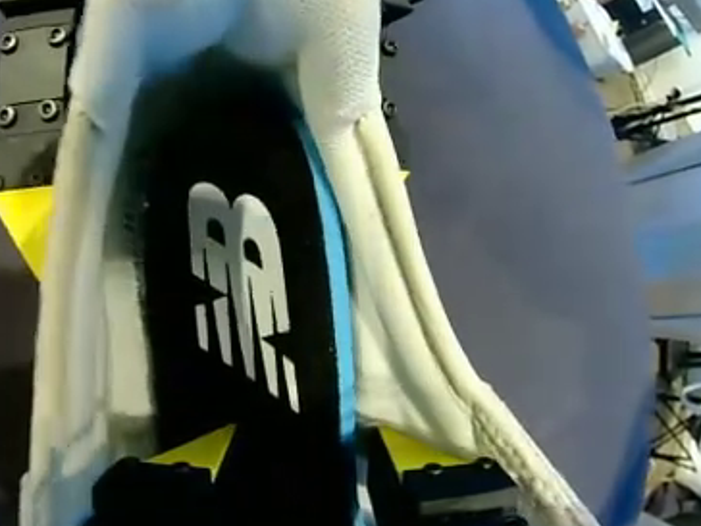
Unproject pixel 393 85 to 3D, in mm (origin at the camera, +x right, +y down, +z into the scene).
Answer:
(23, -90, 193)

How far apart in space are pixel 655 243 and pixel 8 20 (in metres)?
0.713

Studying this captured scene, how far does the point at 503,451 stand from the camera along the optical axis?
8.0 cm

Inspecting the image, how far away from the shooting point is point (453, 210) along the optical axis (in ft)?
0.645

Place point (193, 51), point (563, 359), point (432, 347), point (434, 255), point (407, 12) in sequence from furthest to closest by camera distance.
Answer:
point (563, 359) > point (434, 255) > point (407, 12) > point (432, 347) > point (193, 51)

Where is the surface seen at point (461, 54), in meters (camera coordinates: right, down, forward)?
(0.070, -0.126, 0.219)

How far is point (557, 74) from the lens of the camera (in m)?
0.267

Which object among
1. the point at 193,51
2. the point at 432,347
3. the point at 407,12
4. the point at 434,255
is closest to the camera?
the point at 193,51

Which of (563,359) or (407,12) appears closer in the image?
(407,12)

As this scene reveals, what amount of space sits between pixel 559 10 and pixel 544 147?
0.628 feet

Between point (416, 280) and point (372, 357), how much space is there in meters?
0.021

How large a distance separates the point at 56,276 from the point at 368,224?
0.183ft

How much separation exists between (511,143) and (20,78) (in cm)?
23.8

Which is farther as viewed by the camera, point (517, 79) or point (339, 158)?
point (517, 79)

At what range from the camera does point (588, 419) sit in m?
0.232

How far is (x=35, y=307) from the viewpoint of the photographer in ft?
0.376

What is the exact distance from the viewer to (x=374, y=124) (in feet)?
0.224

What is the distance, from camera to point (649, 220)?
1.701 ft

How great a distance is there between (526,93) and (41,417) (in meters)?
0.293

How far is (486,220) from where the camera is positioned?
0.674 feet

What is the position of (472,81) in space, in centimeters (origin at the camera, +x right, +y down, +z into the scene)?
(7.5, -10.7, 21.9)

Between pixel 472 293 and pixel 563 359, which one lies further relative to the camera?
pixel 563 359

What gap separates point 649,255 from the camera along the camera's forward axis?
20.15 inches
